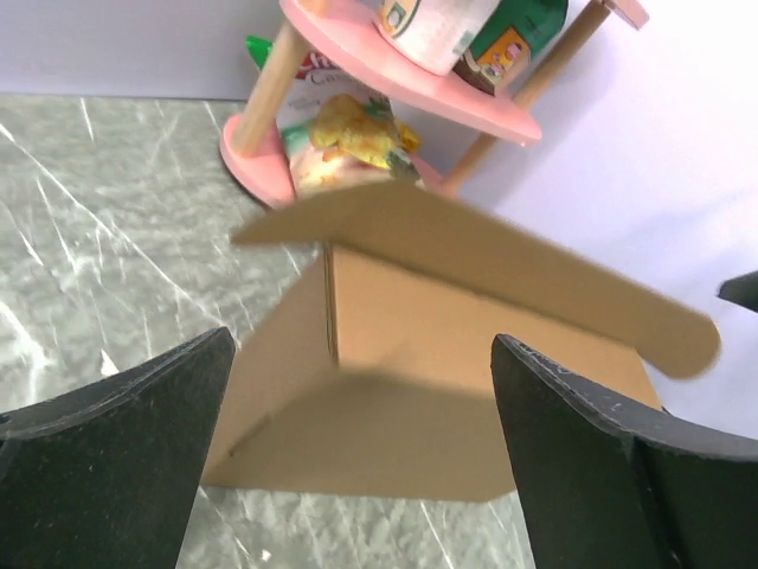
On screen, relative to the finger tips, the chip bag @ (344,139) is higher.
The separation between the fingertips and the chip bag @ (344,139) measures 15.4 inches.
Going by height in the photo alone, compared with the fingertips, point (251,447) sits lower.
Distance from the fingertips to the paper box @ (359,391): 2.6 inches.
